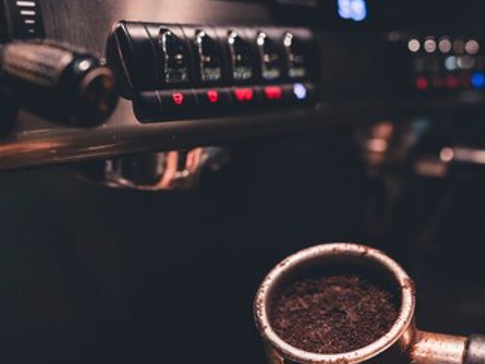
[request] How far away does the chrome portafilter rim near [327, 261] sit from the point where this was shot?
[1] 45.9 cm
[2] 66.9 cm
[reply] [2] 66.9 cm
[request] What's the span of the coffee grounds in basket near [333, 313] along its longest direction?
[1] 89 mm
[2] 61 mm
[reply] [2] 61 mm
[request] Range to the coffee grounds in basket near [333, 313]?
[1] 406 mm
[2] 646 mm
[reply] [2] 646 mm
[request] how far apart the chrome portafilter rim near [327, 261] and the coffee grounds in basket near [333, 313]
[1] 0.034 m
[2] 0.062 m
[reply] [1] 0.034 m
